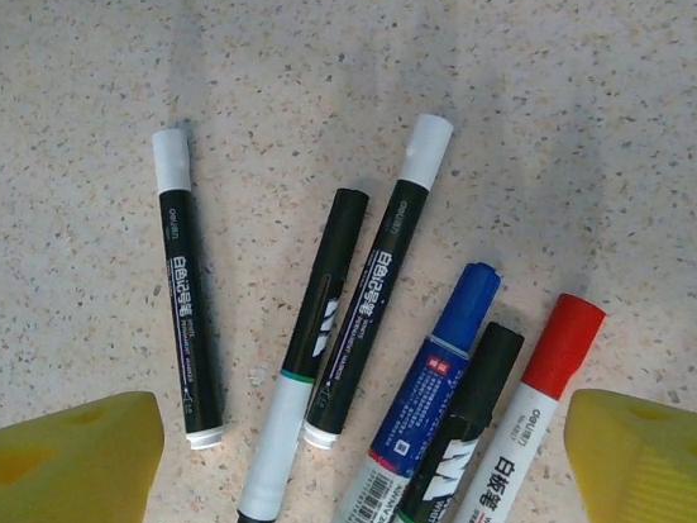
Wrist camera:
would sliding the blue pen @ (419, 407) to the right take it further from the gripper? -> yes
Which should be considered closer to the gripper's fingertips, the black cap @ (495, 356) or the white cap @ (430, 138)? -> the black cap
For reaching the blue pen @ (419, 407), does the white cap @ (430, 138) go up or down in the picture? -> down
